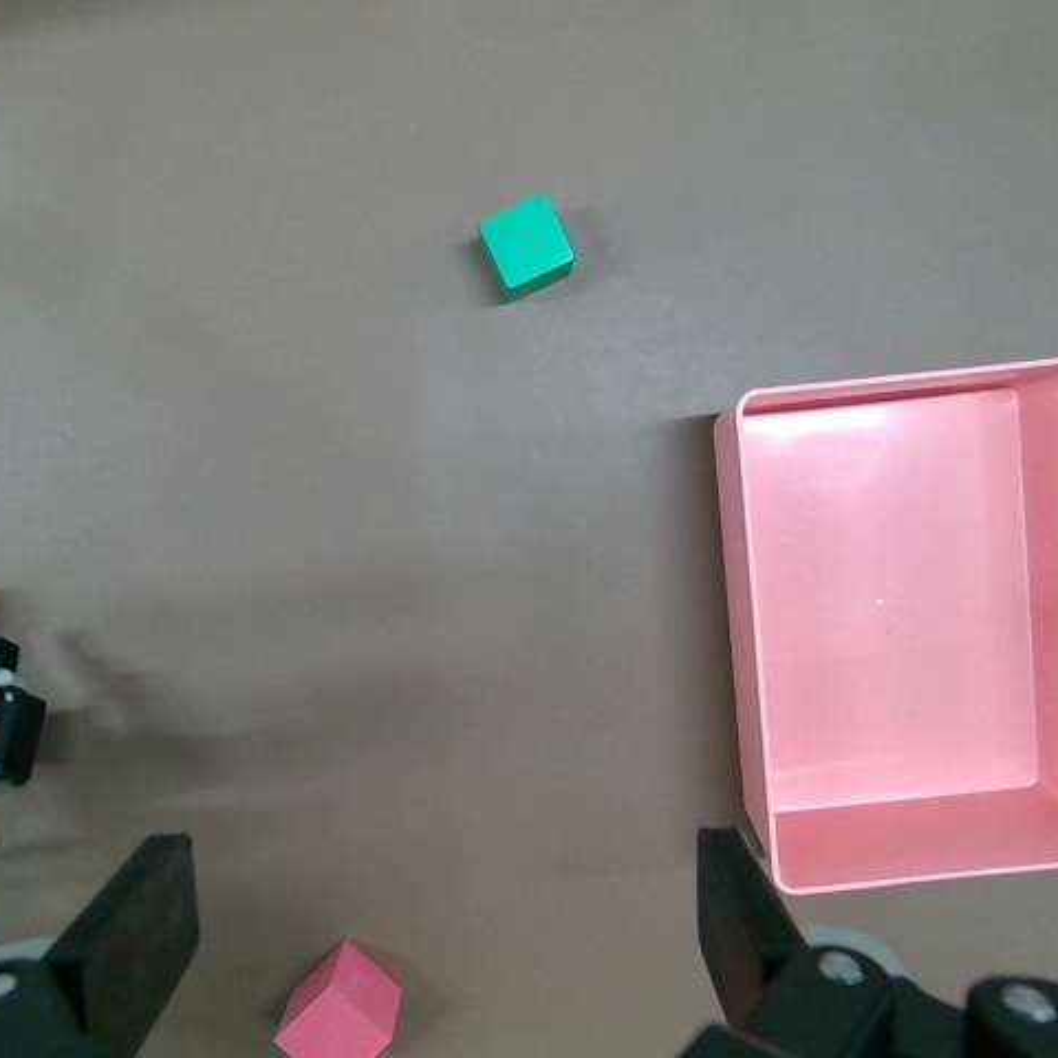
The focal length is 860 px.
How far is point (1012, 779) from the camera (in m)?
0.634
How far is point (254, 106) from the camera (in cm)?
60.1
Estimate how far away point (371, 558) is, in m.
0.628
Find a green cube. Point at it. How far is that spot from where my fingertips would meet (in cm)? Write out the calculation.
Where the fingertips would meet: at (447, 843), depth ≈ 16.4 cm
Green cube: at (525, 241), depth ≈ 55.9 cm
Forward = object depth - fingertip depth = 55.9 - 16.4 = 39.5 cm
Right of the fingertips ≈ 2.5 cm
Down from the fingertips ≈ -25.1 cm
Straight-line distance = √(forward² + right² + down²) = √(39.5² + 2.5² + (-25.1)²) = 46.9 cm
